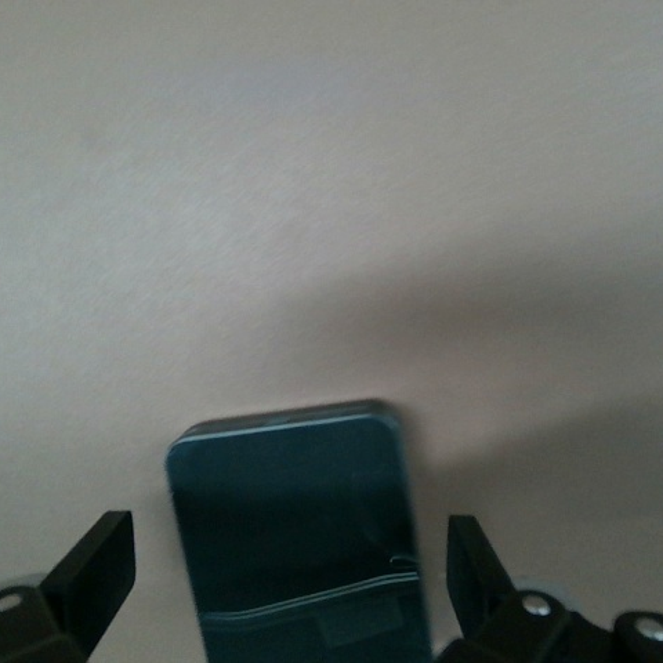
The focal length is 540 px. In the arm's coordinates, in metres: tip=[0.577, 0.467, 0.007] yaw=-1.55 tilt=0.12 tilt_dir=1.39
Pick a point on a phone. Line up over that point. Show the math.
Phone: at (294, 521)
Where the gripper would land: (295, 528)
Gap right in the picture ≈ 0.001 m
Gap up in the picture ≈ 0.004 m
Picture right, in the arm's axes = (cos(yaw), sin(yaw)) = (cos(-1.55), sin(-1.55)) = (0.021, -1.000)
Picture up, in the arm's axes = (-sin(yaw), cos(yaw)) = (1.000, 0.021)
Move = gap right × picture right + gap up × picture up = 0.001 × (0.021, -1.000) + 0.004 × (1.000, 0.021) = (0.004, -0.001) m
New position = tip + move = (0.577, 0.467) + (0.004, -0.001) = (0.581, 0.466) m
Length of the move = √(0.004² + (-0.001)²) = 0.004 m
Lined up already (within 0.02 m)? 0.004 < 0.02, so yes
